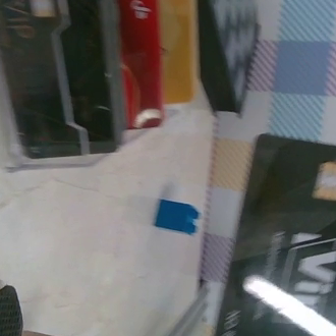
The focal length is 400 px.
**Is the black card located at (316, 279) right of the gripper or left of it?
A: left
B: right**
B

